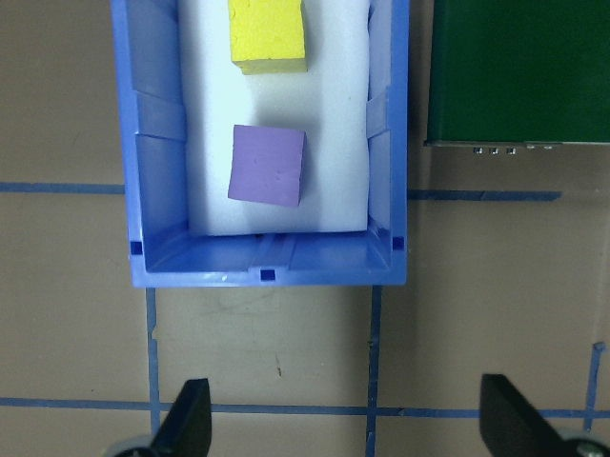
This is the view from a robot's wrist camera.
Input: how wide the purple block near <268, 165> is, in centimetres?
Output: 5.8 centimetres
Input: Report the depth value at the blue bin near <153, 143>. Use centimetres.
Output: 33.8 centimetres
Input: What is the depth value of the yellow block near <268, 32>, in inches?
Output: 13.3 inches
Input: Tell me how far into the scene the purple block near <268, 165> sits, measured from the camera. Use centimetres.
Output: 35.5 centimetres
